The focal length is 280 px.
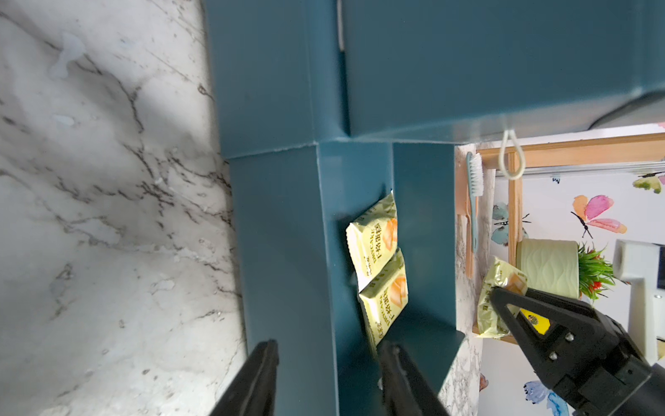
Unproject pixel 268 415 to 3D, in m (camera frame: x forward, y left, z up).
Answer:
(0.087, 0.019, -0.058)

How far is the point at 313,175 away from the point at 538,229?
0.884m

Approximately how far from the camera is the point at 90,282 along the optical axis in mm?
101

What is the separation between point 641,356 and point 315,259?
287 mm

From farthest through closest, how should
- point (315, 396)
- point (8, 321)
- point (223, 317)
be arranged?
point (223, 317)
point (315, 396)
point (8, 321)

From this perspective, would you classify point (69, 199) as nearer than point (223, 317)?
Yes

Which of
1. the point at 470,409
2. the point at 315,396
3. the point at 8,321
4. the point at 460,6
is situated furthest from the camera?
the point at 470,409

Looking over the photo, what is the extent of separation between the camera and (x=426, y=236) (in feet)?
0.798

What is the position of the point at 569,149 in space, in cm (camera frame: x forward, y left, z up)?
(53.7, -45.0, 10.5)

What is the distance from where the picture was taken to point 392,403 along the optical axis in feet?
0.272

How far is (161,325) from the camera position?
0.396ft

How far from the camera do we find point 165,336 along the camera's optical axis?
0.122 meters

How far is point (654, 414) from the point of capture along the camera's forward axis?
209mm

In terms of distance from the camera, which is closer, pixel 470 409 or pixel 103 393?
pixel 103 393

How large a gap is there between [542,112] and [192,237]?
0.135m

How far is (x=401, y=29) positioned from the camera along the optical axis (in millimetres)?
71

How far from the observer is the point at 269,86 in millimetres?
101

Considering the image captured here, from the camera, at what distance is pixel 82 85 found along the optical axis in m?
0.098

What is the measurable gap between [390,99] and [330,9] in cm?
3.3

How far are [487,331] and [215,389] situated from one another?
0.804ft

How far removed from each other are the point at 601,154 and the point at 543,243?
0.601 feet

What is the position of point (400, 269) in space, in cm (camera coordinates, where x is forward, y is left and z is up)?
(24.1, -5.7, -4.8)

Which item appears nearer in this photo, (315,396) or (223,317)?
(315,396)
